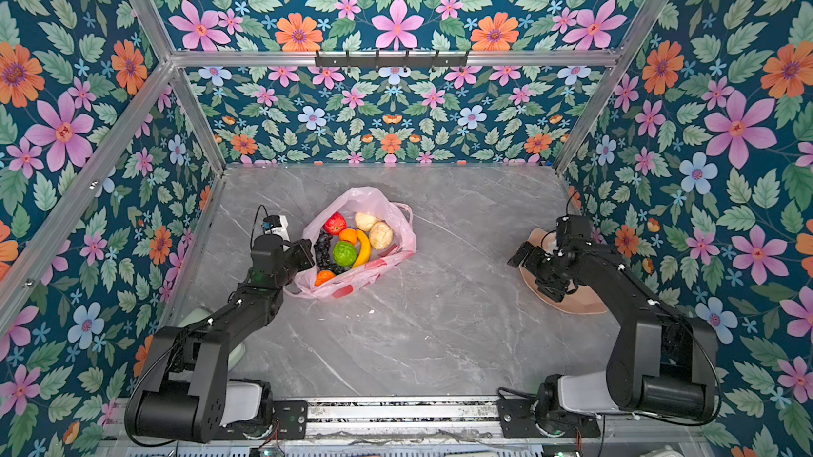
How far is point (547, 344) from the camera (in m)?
0.86
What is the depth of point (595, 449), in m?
0.72
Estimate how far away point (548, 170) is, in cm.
123.7
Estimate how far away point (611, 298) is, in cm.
54.6
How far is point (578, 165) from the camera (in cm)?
118.6
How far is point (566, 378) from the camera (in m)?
0.65
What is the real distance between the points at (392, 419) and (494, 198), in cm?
70.1
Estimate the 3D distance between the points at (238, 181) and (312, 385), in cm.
69.8
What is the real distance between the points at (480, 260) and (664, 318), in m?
0.56
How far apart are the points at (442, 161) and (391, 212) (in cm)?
41.1
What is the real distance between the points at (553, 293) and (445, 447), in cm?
40.0
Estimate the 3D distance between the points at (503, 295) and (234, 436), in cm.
70.2
